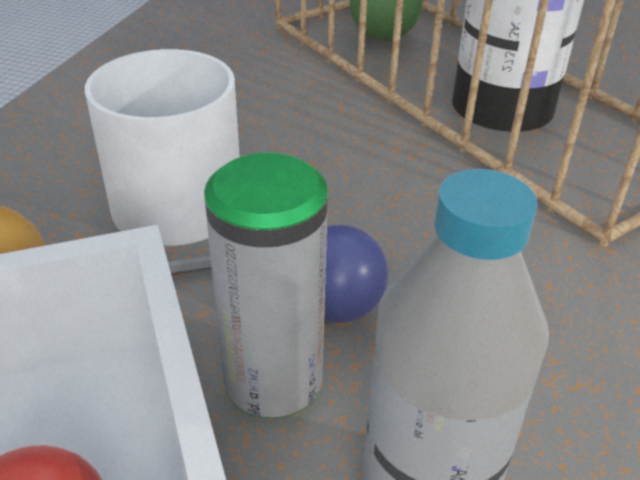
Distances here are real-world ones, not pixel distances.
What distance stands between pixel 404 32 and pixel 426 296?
0.517 metres

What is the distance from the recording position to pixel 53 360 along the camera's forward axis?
0.397m

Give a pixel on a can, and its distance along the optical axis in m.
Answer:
[269, 279], 0.310 m

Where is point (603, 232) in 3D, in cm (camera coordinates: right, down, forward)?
(18.9, -0.5, 48.4)

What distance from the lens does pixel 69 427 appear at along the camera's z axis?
0.368 m

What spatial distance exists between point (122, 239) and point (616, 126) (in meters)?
0.432

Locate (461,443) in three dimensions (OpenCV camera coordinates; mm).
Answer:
(50, 72, 258)

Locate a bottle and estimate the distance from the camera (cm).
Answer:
[458,340], 23.4 cm

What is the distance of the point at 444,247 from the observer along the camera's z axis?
23.2cm

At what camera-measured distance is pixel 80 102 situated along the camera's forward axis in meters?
0.623

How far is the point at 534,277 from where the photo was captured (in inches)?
18.27

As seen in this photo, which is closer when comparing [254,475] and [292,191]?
[292,191]

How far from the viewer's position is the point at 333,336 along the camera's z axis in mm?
422

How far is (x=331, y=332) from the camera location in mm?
425

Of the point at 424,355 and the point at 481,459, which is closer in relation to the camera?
the point at 424,355

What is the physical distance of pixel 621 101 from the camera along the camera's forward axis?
0.621m

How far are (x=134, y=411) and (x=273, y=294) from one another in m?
0.116

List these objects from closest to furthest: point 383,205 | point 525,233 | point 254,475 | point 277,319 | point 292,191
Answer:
point 525,233, point 292,191, point 277,319, point 254,475, point 383,205

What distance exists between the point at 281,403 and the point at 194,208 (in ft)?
0.514
